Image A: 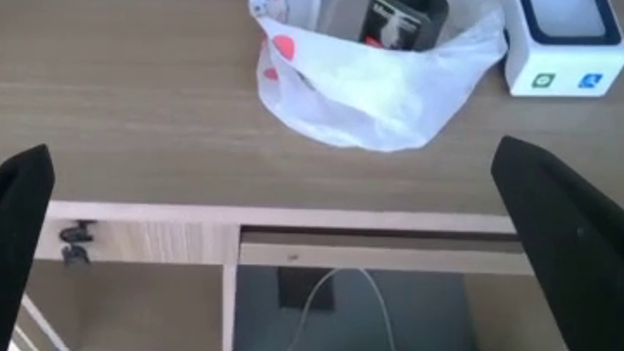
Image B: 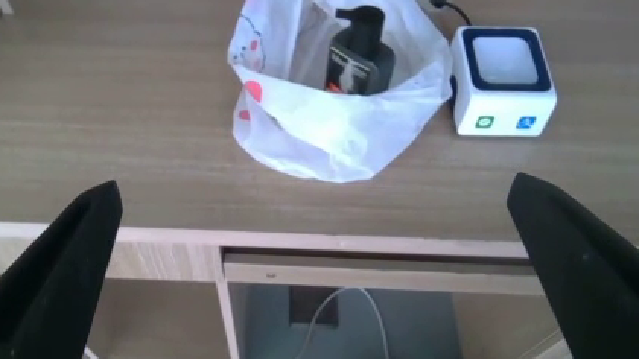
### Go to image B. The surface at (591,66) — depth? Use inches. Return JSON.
{"result_in": 26.7}

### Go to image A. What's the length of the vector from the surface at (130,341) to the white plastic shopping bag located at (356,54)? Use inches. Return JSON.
{"result_in": 29.0}

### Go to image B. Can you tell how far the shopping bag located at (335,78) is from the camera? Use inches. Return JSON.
{"result_in": 20.9}

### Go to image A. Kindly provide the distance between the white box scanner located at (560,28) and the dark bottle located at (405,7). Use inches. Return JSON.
{"result_in": 6.4}

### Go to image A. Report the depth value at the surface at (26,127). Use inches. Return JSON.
{"result_in": 19.1}

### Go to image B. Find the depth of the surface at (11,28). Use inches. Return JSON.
{"result_in": 24.6}

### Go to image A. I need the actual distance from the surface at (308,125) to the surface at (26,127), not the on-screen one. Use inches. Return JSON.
{"result_in": 9.9}

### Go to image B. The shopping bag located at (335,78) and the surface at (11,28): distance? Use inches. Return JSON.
{"result_in": 17.0}

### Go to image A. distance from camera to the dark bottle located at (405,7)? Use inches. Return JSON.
{"result_in": 19.6}

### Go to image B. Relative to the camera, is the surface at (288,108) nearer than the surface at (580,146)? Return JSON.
{"result": true}

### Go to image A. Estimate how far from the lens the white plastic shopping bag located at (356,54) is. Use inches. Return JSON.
{"result_in": 18.3}

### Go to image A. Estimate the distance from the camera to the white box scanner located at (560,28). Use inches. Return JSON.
{"result_in": 22.4}

